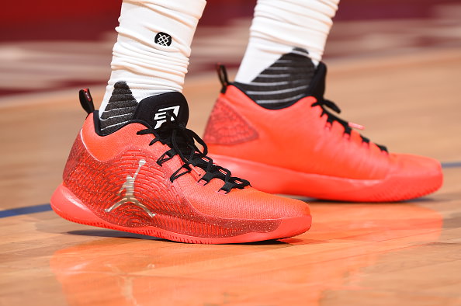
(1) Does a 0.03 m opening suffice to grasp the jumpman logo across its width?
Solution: No
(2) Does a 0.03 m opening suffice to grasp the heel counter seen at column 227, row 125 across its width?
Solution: No
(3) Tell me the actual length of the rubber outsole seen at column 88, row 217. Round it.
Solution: Roughly 0.3 m
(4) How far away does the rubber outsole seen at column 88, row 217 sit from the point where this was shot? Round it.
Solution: Roughly 1.7 m
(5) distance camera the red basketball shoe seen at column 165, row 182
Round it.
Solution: Roughly 1.7 m
